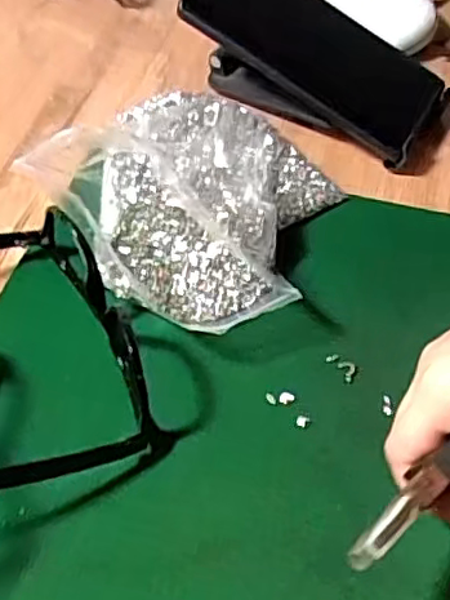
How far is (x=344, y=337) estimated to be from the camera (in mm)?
394

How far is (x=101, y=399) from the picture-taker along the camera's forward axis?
1.258ft

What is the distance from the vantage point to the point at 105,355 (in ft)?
1.293

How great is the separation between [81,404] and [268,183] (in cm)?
16.0

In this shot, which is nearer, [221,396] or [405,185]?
[221,396]

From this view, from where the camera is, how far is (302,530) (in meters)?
0.339

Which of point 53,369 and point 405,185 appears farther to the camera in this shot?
point 405,185

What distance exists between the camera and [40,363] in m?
0.401

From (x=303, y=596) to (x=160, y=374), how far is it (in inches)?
5.03

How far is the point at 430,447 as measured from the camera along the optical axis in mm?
296

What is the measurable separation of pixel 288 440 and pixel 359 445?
1.35 inches

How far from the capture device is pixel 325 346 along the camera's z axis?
1.279ft

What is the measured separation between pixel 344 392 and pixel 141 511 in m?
0.113

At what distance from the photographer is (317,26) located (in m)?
0.477

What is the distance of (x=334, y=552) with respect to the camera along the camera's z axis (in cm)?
33.3

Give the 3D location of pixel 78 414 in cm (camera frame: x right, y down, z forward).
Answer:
(-7.2, 5.7, 38.2)

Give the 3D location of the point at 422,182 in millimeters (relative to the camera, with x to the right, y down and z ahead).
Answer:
(122, -73, 449)

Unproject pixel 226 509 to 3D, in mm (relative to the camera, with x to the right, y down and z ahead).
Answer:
(1, 95, 346)

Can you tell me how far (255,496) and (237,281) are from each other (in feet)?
0.366

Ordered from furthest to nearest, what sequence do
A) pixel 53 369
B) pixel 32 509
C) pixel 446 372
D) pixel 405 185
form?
pixel 405 185 > pixel 53 369 > pixel 32 509 > pixel 446 372

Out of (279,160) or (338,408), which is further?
(279,160)

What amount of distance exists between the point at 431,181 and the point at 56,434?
0.261 metres

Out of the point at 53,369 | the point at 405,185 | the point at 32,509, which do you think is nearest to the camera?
the point at 32,509
